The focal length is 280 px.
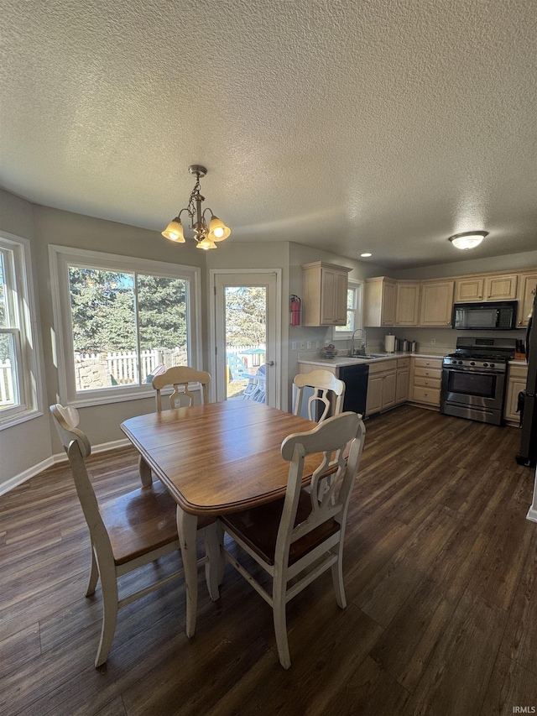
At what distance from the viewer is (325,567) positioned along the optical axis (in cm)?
134

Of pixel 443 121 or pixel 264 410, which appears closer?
pixel 443 121

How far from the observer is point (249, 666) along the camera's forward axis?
118 cm

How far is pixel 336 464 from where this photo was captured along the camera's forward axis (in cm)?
128

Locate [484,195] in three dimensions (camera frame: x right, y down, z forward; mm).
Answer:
(1821, -1372, 2379)

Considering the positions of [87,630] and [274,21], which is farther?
[87,630]

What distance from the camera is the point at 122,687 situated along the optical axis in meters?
1.11

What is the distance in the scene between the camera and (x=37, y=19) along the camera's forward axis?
1002 millimetres

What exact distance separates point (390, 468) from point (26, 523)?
121 inches

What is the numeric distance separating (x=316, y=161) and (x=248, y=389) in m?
2.76

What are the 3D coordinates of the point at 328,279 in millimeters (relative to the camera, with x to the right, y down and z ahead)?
(820, -1078, 3857)

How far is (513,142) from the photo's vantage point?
169 centimetres

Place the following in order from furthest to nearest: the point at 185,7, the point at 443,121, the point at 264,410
the point at 264,410, the point at 443,121, the point at 185,7

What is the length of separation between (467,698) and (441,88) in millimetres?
2548

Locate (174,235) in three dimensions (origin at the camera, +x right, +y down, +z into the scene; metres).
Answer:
(-0.60, -0.78, 1.81)

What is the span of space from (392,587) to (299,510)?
0.71m

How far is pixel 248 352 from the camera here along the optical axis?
386cm

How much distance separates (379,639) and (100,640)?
127cm

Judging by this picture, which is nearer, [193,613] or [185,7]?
[185,7]

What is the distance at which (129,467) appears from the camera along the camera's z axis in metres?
2.78

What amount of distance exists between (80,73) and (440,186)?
2415 millimetres

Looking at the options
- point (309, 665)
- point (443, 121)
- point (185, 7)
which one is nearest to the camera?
point (185, 7)

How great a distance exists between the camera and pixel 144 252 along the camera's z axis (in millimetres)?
3273
